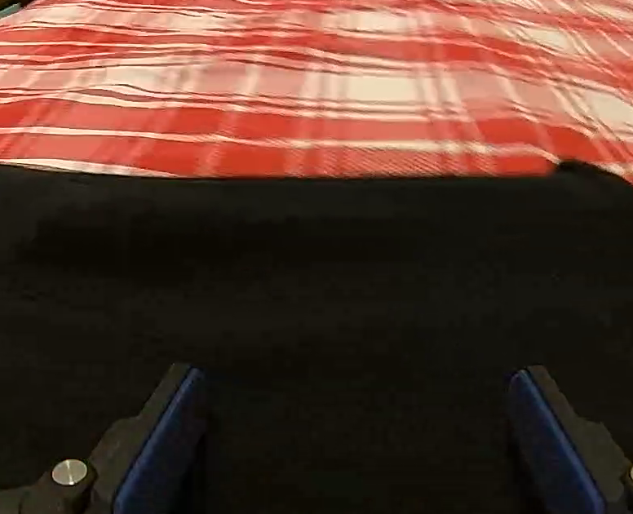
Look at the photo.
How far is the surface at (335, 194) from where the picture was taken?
167 millimetres
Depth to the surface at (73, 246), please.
147 millimetres
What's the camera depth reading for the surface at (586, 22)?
463 millimetres
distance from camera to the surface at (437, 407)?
114 millimetres
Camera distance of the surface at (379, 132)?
245 millimetres
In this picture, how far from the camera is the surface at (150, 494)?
76 millimetres
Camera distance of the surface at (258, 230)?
154 millimetres
